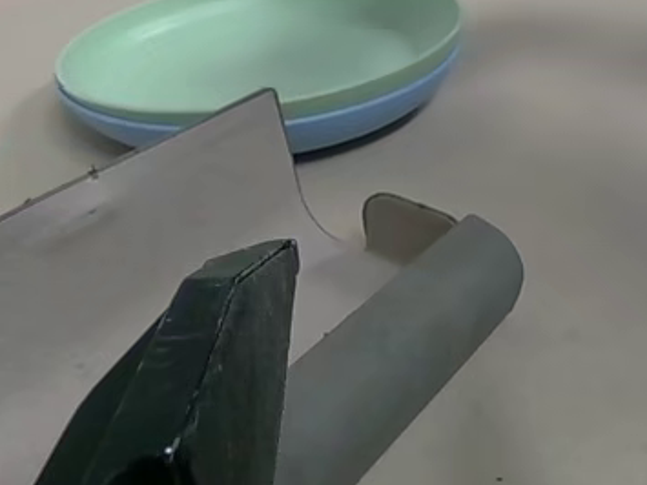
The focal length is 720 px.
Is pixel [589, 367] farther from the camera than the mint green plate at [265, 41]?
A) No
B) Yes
A

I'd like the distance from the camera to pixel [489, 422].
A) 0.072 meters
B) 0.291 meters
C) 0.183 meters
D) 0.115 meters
C

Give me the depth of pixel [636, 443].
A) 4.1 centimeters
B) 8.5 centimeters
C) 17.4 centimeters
C

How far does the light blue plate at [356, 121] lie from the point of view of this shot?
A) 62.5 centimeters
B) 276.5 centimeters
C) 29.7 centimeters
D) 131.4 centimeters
C

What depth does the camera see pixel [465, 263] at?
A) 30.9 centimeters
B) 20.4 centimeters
B

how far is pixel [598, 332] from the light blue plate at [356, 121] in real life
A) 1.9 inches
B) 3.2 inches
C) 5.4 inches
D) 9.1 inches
C

